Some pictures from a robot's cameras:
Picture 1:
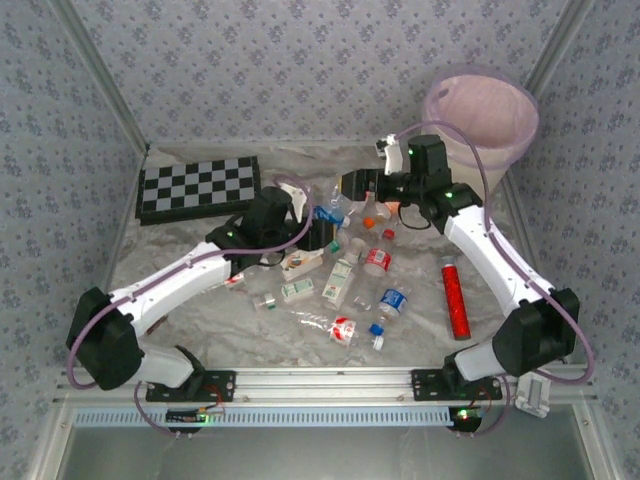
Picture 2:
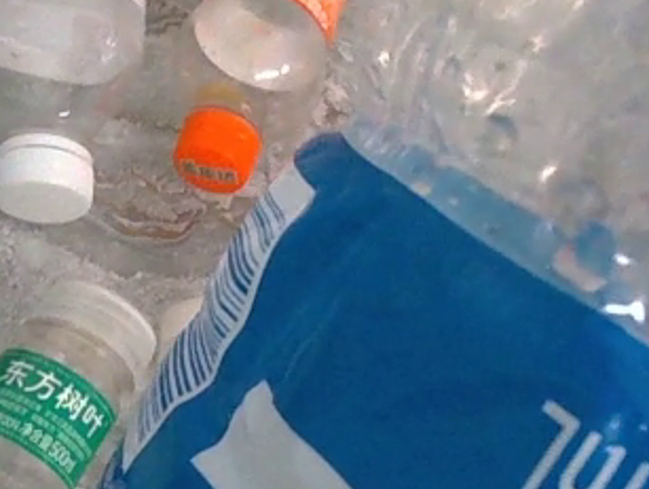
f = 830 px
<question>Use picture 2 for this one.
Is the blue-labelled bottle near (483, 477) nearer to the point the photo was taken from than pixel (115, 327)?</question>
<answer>Yes.</answer>
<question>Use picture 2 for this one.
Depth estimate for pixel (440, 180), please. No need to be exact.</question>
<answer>Around 0.07 metres.</answer>
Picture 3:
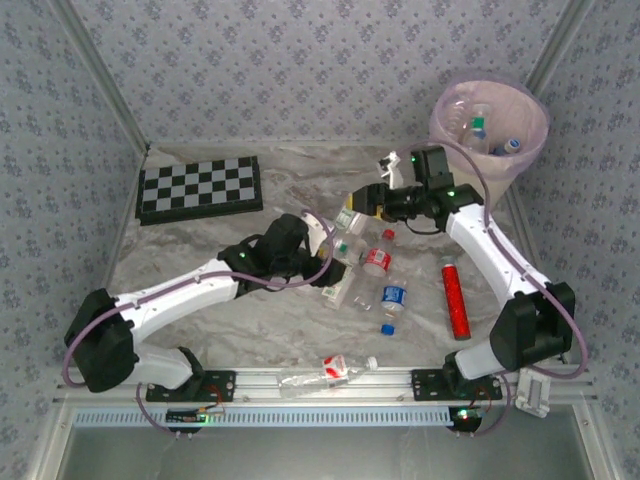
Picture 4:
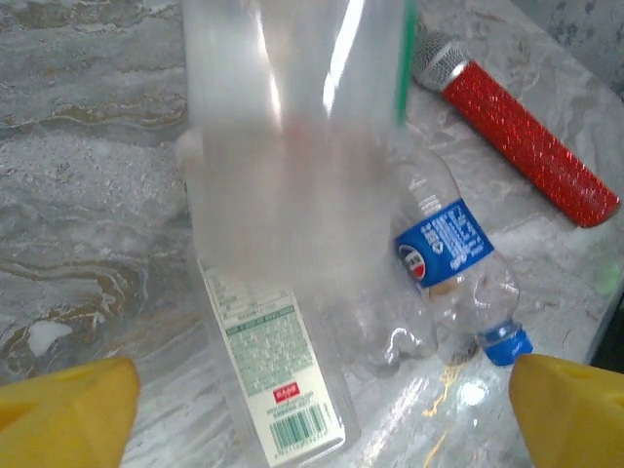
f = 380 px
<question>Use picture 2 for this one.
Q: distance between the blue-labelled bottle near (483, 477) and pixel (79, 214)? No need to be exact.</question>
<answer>Around 0.25 metres.</answer>
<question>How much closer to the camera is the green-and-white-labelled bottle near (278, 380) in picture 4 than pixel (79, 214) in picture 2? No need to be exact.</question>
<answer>0.10 metres.</answer>
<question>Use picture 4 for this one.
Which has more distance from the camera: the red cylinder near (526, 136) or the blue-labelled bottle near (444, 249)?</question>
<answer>The red cylinder.</answer>
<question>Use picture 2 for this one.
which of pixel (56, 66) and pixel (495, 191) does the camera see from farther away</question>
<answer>Pixel (56, 66).</answer>
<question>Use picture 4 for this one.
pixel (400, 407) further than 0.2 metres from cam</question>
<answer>Yes.</answer>
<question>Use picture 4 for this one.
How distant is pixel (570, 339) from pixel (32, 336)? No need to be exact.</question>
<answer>Around 0.39 metres.</answer>
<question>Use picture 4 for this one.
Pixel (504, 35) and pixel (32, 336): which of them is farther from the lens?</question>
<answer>Pixel (504, 35).</answer>
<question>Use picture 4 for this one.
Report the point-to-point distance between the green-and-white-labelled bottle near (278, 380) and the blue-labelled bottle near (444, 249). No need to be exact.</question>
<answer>Around 0.13 metres.</answer>
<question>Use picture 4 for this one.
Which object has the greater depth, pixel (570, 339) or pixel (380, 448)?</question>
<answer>Pixel (570, 339).</answer>
